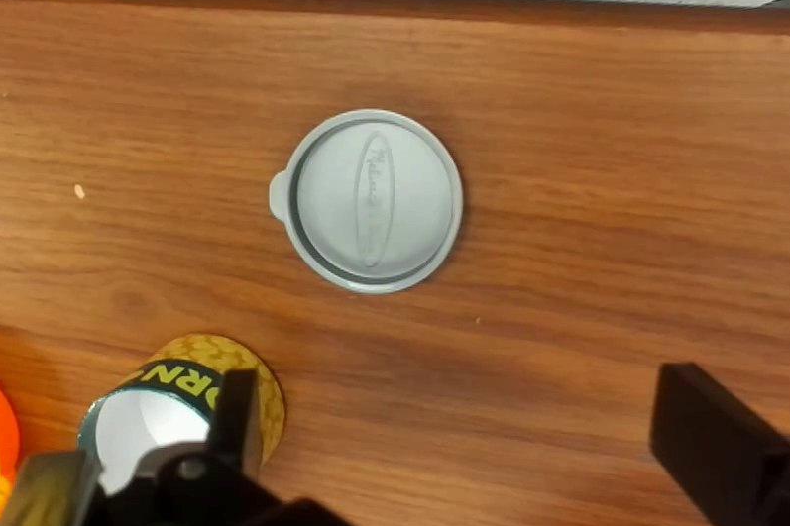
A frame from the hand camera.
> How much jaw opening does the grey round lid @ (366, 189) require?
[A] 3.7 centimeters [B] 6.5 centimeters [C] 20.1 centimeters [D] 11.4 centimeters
[B] 6.5 centimeters
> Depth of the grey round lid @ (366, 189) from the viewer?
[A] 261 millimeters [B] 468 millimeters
[A] 261 millimeters
